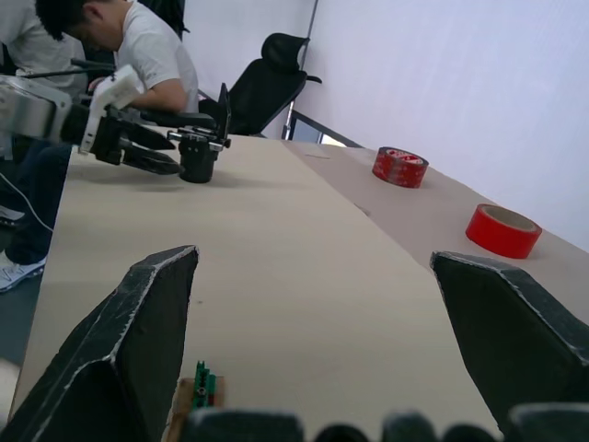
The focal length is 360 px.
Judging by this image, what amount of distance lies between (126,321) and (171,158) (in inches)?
18.25

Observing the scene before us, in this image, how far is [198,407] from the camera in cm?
20.5

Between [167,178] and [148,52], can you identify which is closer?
[167,178]

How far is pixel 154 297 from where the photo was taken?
0.07 m

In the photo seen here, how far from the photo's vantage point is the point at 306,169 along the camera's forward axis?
2.239 ft

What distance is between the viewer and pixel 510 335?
7.2 centimetres

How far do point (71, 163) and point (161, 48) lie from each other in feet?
2.65

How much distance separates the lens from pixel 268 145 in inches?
30.15

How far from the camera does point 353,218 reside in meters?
0.53

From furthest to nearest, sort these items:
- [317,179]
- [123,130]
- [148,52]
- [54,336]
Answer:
[148,52] > [317,179] > [123,130] > [54,336]

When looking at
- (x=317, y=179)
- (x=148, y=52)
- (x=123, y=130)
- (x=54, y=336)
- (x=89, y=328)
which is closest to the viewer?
(x=89, y=328)

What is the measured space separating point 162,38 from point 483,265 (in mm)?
1278

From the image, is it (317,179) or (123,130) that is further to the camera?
(317,179)

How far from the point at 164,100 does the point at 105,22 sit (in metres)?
0.28

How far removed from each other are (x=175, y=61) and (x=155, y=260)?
125.5cm

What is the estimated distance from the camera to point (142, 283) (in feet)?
0.23

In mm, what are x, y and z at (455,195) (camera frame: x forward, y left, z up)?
(745, -322, 43)

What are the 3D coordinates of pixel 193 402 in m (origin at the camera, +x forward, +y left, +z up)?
(0.205, 0.060, -0.106)

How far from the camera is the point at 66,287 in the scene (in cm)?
28.0

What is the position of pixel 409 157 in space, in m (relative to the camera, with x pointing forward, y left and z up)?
(0.762, -0.232, 0.123)

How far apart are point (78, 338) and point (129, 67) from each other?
0.47 m

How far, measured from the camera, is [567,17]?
32.10 inches
